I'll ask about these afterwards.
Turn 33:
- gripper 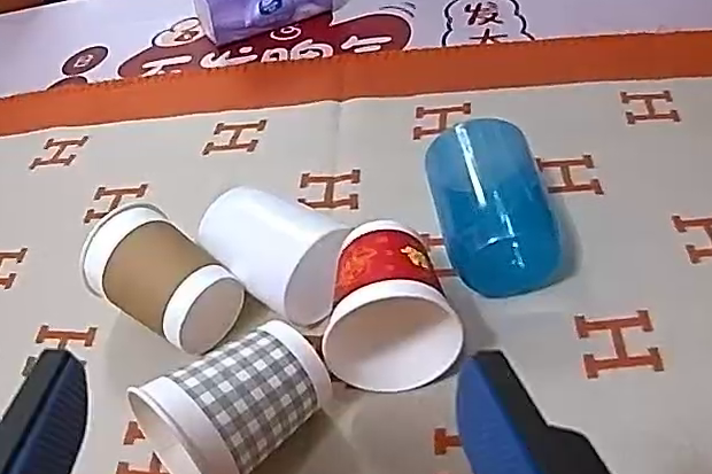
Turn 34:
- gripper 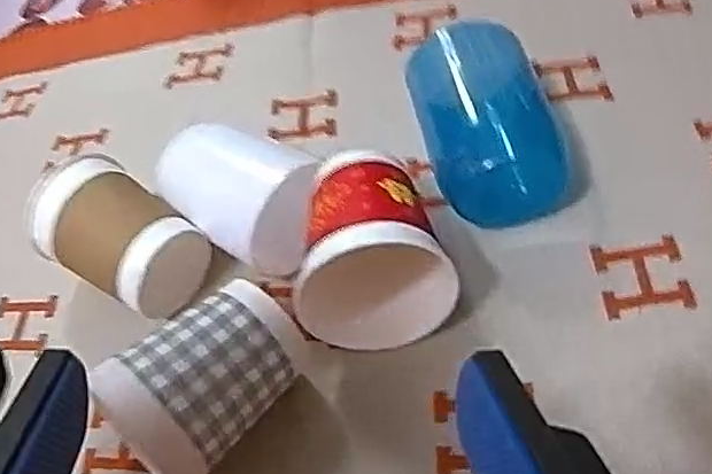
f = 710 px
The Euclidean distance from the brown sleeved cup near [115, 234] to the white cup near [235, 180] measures 2.6 inches.
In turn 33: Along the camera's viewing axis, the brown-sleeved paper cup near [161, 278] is 15.6 inches out.
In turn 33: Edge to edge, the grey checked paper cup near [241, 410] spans 2.4 inches.
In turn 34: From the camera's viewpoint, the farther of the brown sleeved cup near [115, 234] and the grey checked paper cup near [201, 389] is the brown sleeved cup.
